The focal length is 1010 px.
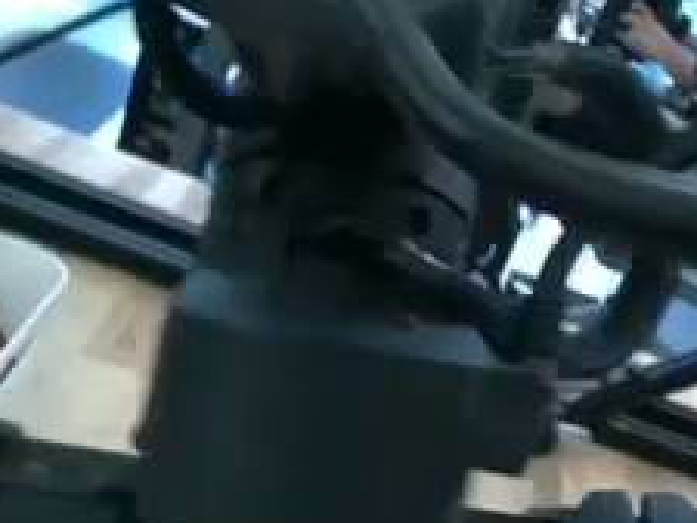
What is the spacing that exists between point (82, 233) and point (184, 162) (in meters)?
1.264

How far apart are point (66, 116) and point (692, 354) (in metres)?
2.562

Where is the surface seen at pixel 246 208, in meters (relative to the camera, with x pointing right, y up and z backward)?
(-0.017, 0.009, -0.187)

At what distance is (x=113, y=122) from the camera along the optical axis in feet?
10.146

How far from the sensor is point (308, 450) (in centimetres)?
15.2

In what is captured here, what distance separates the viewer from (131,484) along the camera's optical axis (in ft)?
0.641

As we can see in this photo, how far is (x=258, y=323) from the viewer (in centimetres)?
15.1

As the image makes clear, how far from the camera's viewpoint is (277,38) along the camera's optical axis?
0.534ft

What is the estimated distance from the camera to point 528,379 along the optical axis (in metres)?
0.152

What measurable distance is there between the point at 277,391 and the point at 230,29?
5.6 centimetres

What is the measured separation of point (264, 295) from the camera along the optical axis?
15.9 cm

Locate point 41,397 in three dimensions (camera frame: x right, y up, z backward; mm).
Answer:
(-161, -75, -574)

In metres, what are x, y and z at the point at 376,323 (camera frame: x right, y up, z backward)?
(0.005, -0.010, -0.155)

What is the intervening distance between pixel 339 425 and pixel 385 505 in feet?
0.048

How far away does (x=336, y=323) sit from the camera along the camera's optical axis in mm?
153

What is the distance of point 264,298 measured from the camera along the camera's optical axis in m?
0.158
